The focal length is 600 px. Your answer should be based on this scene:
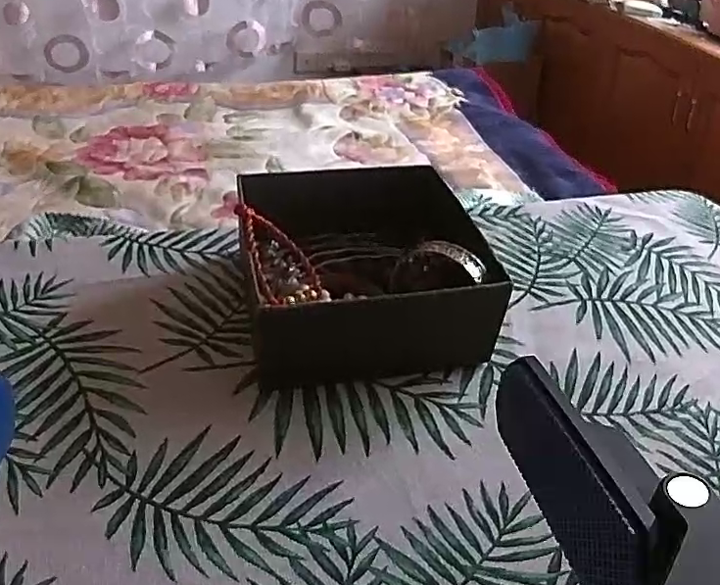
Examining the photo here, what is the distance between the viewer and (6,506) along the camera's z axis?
22.3 centimetres

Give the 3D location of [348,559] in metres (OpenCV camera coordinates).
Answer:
(-0.001, 0.111, 0.233)

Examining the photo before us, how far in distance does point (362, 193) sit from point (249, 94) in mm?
1092

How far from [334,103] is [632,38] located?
0.919 m

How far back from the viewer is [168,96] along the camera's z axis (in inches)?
51.89

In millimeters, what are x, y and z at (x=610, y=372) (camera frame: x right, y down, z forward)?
(147, 50, 329)

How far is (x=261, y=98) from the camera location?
1.358 m

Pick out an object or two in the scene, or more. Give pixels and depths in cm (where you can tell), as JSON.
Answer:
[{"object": "floral quilt", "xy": [161, 148], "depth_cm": 113.6}, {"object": "metal bangle", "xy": [440, 253]}, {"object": "black open box", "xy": [381, 316], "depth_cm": 28.4}, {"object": "palm-leaf cloth", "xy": [219, 541], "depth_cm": 23.2}]

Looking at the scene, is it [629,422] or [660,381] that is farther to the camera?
[660,381]

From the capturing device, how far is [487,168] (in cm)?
115.8

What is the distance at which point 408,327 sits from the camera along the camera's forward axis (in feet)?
0.963

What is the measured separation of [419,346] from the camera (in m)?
0.305

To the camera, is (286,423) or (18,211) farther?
(18,211)

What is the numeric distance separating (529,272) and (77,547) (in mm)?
316

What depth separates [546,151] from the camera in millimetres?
1236

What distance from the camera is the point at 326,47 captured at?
211.3 centimetres

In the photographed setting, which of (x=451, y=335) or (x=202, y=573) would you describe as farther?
(x=451, y=335)

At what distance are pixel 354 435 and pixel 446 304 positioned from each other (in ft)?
0.250
